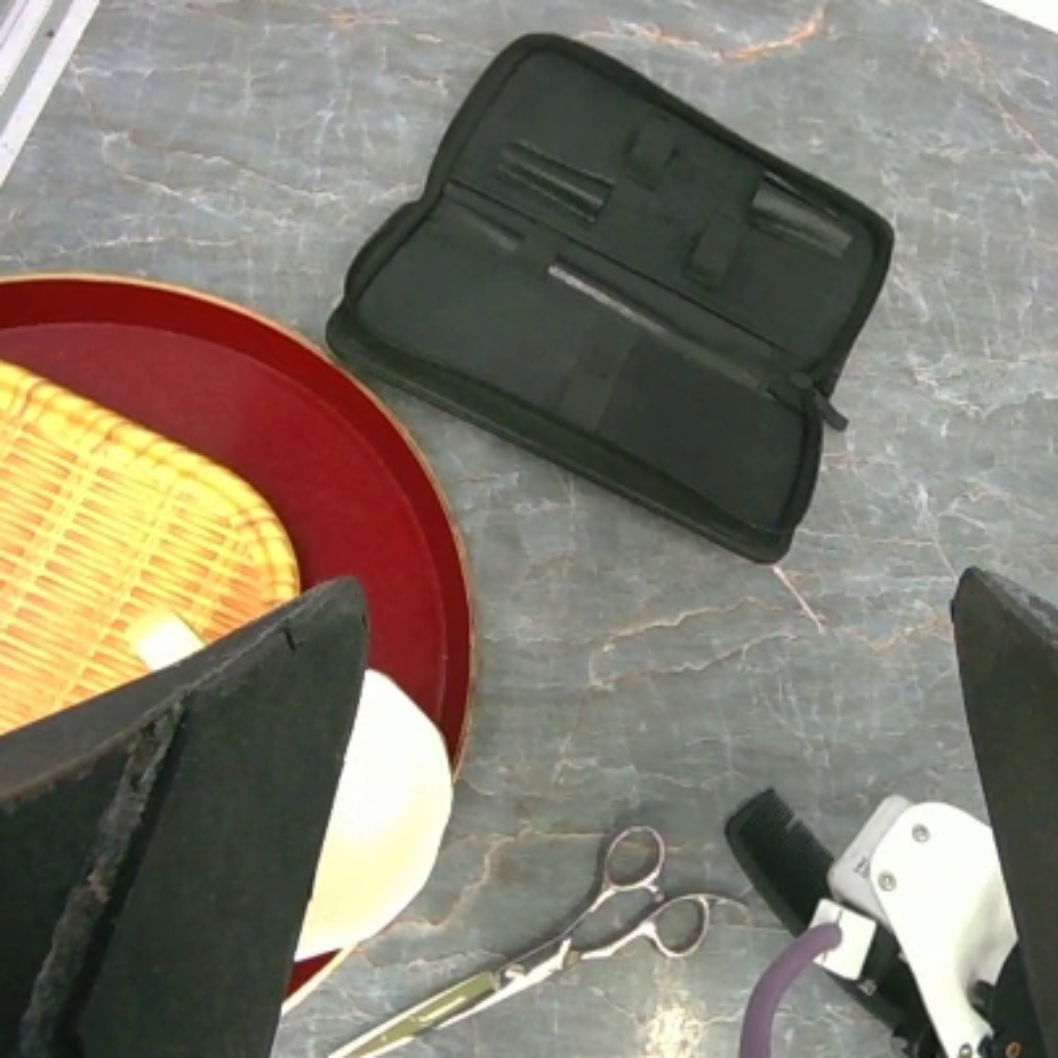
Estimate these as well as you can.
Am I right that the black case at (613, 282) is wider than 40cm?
No.
